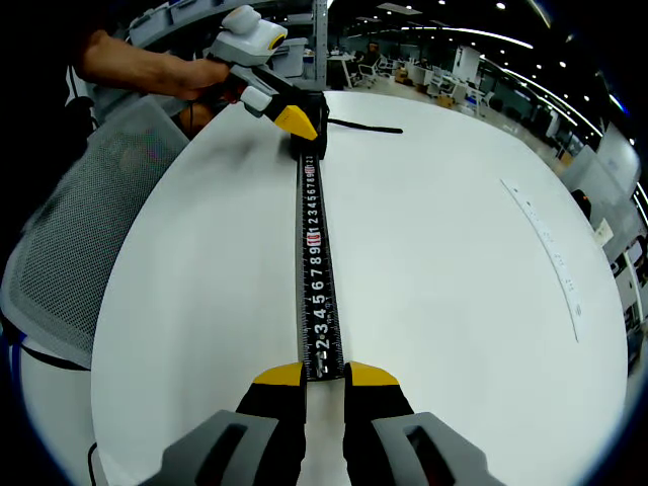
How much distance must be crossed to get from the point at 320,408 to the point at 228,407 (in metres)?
0.062

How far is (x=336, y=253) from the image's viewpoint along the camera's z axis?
175 millimetres

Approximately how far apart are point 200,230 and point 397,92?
4526mm

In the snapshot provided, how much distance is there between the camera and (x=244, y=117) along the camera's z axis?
1.215 ft

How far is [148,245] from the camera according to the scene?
0.176 metres

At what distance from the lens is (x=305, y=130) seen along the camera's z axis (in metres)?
0.205

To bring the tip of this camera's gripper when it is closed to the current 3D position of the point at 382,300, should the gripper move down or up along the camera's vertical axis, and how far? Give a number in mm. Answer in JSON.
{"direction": "up", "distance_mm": 31}

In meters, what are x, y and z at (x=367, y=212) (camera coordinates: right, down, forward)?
(0.038, -0.046, 0.203)

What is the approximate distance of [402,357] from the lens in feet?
0.430

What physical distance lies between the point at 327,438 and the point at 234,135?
1.422ft

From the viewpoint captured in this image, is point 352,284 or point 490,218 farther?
point 490,218

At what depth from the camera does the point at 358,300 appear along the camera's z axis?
15.4cm

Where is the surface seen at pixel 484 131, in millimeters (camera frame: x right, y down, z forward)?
(491, -400, 444)

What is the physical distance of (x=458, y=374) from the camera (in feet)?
0.399

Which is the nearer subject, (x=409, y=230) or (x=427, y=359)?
(x=427, y=359)

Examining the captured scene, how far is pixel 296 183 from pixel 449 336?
211 mm

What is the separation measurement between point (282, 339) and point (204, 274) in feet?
0.291

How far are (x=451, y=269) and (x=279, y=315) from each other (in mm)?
150

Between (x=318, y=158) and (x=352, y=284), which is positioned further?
(x=318, y=158)

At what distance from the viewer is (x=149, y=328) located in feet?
0.425

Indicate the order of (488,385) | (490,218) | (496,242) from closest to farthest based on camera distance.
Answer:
(488,385) < (496,242) < (490,218)

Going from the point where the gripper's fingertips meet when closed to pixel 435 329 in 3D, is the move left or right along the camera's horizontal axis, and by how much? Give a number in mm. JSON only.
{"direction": "right", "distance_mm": 78}

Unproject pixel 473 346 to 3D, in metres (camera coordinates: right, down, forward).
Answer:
(0.117, 0.070, 0.132)

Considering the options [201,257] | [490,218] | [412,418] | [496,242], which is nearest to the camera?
[412,418]

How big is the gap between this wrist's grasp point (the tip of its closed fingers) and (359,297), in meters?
0.049

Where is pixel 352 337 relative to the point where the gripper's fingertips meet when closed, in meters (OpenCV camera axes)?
(0.013, -0.008, 0.014)

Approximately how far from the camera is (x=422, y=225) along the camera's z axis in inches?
7.76
